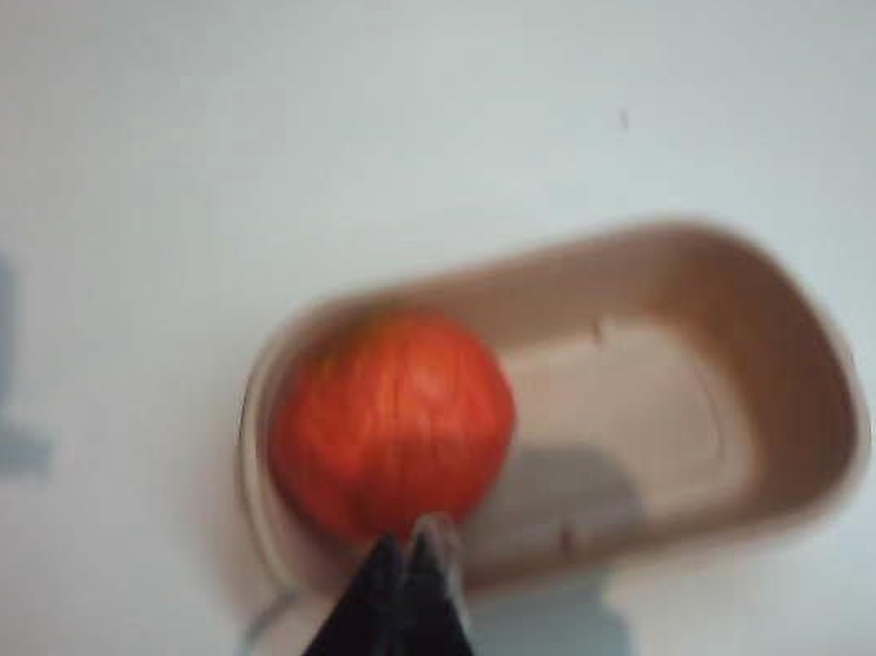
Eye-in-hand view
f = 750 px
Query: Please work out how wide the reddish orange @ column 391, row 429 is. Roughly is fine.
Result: 8 cm
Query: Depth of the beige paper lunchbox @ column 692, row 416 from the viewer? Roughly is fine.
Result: 28 cm
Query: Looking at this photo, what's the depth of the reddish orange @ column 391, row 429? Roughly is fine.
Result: 21 cm
